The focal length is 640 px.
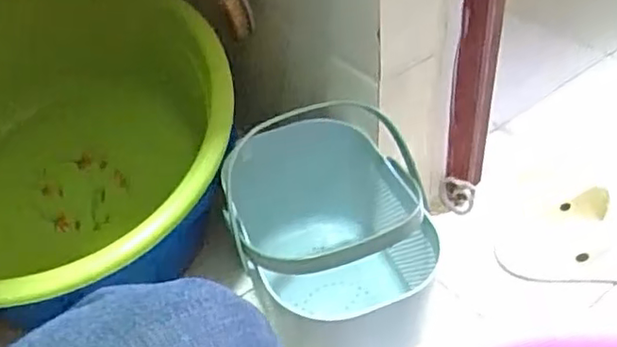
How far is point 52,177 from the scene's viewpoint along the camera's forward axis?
0.928 metres

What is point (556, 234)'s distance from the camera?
2.728 feet

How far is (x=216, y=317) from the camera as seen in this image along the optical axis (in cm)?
28.2

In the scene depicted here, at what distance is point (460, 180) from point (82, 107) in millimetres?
540

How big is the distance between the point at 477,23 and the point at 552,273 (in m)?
0.327

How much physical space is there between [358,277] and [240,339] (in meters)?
0.566

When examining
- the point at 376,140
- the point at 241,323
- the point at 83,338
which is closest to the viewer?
the point at 83,338

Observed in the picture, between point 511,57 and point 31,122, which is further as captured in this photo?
point 511,57

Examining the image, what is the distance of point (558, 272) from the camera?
80.7 cm

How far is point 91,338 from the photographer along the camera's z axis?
0.852 feet

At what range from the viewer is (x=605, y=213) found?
2.618ft

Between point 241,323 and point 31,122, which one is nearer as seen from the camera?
point 241,323

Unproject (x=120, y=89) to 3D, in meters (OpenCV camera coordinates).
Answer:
(-0.260, -0.117, 0.889)

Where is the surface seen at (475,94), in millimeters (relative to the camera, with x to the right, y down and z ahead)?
(219, -104, 846)

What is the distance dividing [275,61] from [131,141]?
244mm

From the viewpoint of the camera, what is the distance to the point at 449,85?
0.828m

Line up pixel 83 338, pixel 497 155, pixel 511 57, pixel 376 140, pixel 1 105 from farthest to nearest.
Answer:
1. pixel 511 57
2. pixel 497 155
3. pixel 1 105
4. pixel 376 140
5. pixel 83 338

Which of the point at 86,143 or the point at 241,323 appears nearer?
the point at 241,323

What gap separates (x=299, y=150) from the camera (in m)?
0.833

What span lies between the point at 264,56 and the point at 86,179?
32.2 cm

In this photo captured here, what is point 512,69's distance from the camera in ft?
4.076

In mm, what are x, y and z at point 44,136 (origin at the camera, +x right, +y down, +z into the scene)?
(-376, -53, 916)

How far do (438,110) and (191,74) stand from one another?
33.4 centimetres
